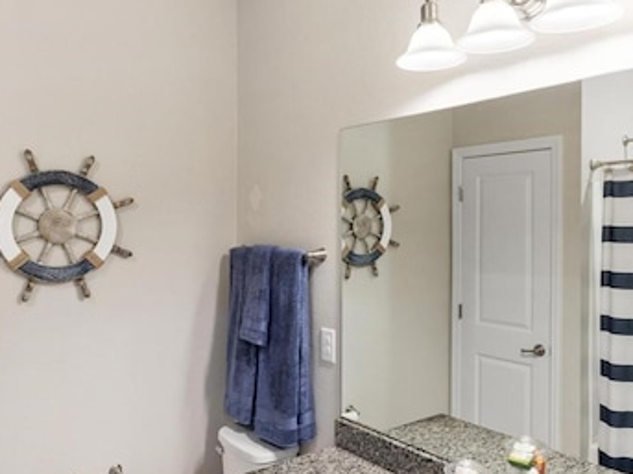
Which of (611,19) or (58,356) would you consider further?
(58,356)

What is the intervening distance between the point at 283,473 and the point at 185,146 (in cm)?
132

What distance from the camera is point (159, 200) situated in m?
2.25

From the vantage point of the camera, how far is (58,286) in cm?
205

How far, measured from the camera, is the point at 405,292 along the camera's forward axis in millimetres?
1676

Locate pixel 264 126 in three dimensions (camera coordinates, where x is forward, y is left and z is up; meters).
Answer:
(2.25, 0.20, 0.44)

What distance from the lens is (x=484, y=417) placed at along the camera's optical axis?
144 cm

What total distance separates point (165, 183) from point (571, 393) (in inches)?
64.8

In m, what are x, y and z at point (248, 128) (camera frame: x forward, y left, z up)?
(2.35, 0.27, 0.45)

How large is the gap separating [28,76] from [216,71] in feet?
2.31

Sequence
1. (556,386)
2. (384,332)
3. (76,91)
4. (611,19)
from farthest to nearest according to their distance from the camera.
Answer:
1. (76,91)
2. (384,332)
3. (556,386)
4. (611,19)

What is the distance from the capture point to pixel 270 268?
205 centimetres

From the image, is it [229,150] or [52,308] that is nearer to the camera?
[52,308]

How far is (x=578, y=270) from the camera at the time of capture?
123 centimetres

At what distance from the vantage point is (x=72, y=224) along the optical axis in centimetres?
206

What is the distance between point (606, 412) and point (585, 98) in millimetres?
681

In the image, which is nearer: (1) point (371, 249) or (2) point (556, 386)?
(2) point (556, 386)

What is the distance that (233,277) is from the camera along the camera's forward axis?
7.41 ft

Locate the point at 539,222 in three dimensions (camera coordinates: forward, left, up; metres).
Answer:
(1.31, -0.53, 0.04)

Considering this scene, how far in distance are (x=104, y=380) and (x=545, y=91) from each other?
178 cm

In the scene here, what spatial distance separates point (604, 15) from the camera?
1076 millimetres

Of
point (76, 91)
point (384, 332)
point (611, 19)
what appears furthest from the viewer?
point (76, 91)

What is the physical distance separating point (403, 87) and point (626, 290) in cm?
84
